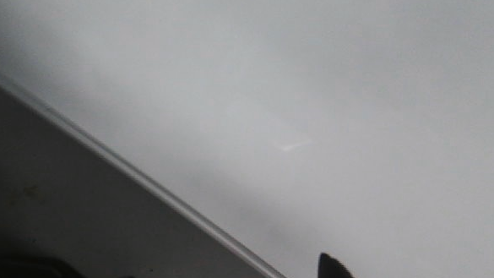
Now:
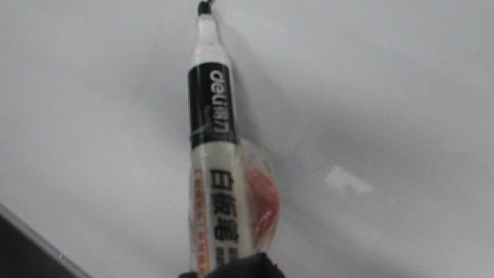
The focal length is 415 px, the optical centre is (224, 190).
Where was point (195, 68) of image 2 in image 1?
out of view
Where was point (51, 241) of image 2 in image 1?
[49, 88]
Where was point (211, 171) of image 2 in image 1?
out of view
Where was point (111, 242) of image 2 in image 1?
[104, 73]
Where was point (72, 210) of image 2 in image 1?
[74, 49]
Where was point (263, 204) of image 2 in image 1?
out of view
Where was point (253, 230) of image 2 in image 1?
out of view
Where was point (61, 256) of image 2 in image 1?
[56, 102]
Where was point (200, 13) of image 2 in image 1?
out of view
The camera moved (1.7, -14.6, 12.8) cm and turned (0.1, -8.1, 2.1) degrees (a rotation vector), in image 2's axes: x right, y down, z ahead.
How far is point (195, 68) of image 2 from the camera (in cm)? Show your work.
Same point in image 1: out of view, so can't triangulate
Depth by eye ≈ 13.8 cm
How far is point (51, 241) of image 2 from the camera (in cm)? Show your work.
Same point in image 1: (49, 88)
Lens distortion: small
With the camera's turn undone = (49, 88) rotated by (-0.1, 8.1, -2.1) degrees = (111, 99)
Disparity in y = 99 − 241 = -142 px
Pixels from centre = 99 − 190 = -91 px
Depth = (focal length × move down − pixels from centre × move ahead) ÷ disparity = (415 × (-14.6) − (-91) × 12.8) ÷ (-142) = (-6059 − (-1164.8)) ÷ (-142) = -4894.2 ÷ (-142) = 34.5 cm
